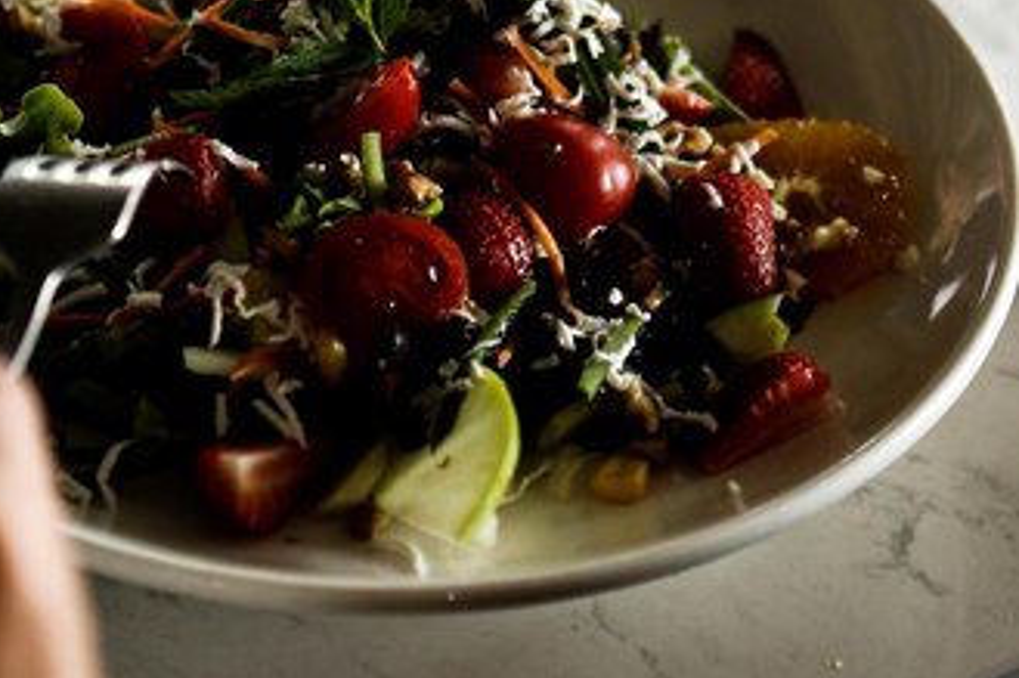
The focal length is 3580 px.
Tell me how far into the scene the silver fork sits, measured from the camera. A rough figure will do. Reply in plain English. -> That's 67 cm.
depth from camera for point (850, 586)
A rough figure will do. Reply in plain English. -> Maybe 70 cm.
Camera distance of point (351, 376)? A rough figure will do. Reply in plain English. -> 68 cm.
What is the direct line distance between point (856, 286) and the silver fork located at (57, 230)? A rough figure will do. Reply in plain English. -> Around 17 cm.
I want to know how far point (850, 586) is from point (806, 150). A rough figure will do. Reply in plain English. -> That's roughly 10 cm.
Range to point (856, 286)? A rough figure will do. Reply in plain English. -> Its depth is about 73 cm.
